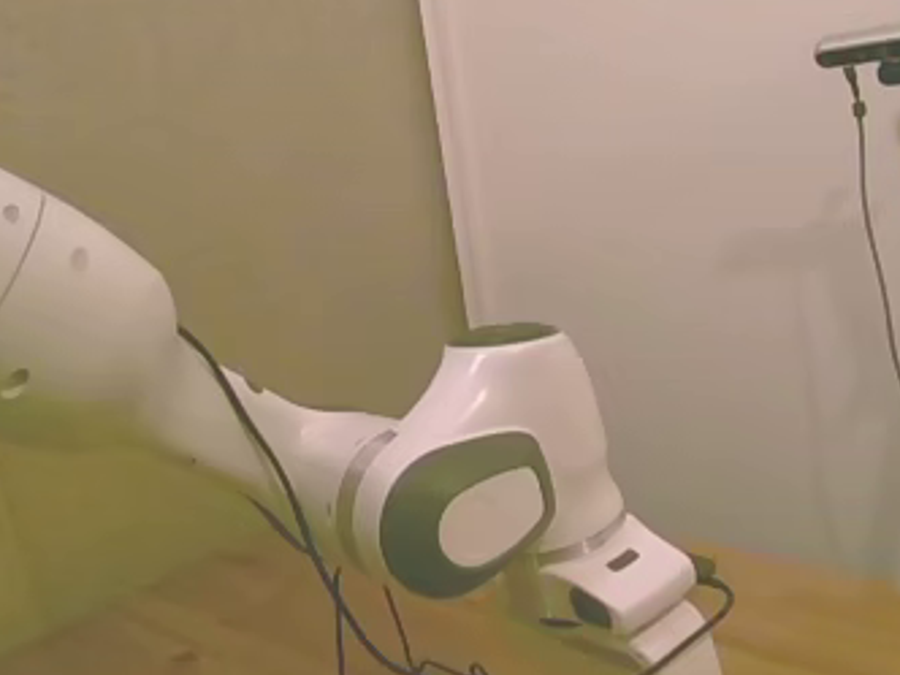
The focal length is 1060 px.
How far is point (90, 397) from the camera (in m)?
0.450
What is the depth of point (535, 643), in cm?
72.5
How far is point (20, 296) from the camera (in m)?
0.421
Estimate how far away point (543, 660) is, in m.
0.725
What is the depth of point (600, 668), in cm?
67.0
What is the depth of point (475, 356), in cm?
60.7
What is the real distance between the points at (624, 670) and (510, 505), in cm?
14.6
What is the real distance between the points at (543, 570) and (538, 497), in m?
0.065
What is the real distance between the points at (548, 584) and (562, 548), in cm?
2.3
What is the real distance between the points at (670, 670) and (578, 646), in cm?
8.7
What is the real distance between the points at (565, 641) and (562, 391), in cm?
18.0
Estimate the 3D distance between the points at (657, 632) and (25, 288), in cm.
38.2
